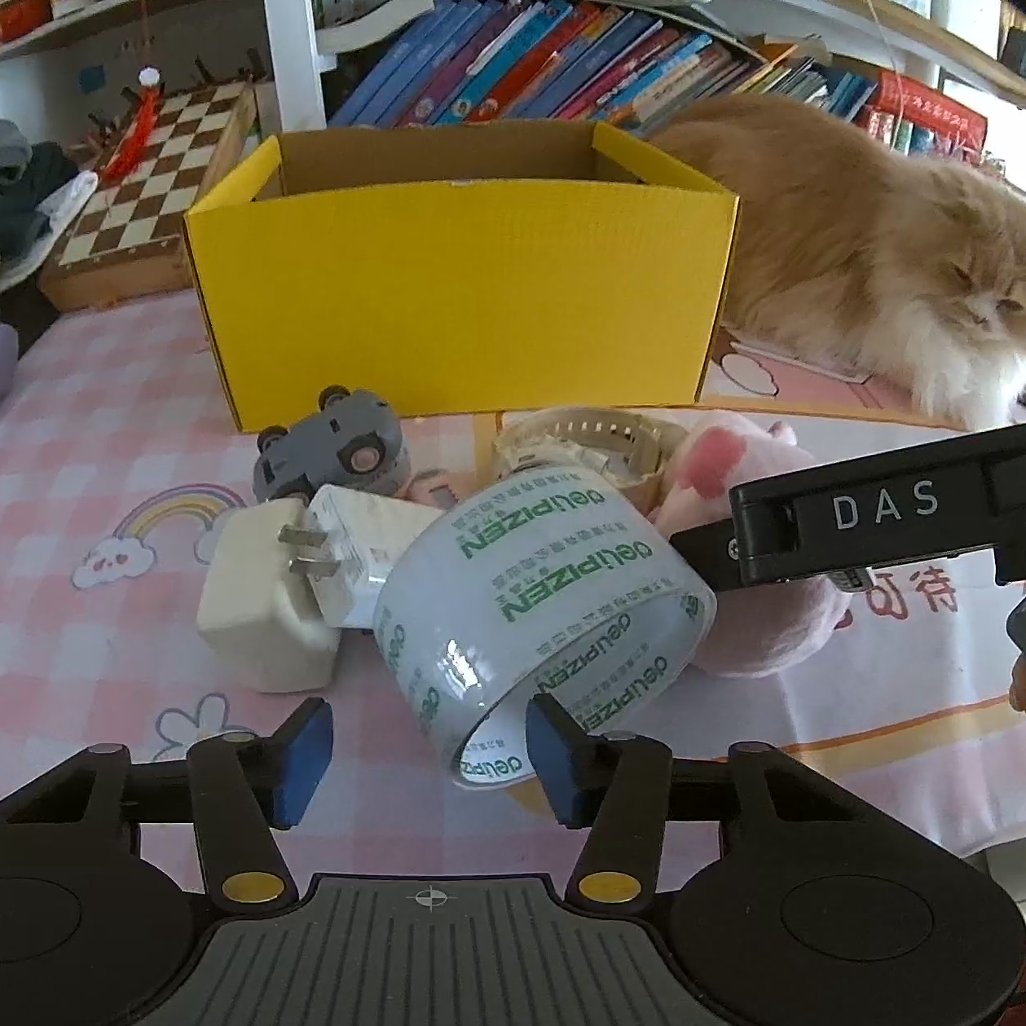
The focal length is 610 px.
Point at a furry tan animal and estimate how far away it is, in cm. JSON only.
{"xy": [918, 274], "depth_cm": 26.3}
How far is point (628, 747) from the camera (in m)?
0.09
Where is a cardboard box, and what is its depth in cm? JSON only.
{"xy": [493, 266], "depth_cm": 23.0}
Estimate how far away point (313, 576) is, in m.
0.18
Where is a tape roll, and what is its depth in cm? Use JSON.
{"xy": [538, 586], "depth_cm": 12.5}
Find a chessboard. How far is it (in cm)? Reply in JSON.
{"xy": [121, 248], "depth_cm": 39.3}
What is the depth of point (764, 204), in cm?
31.1
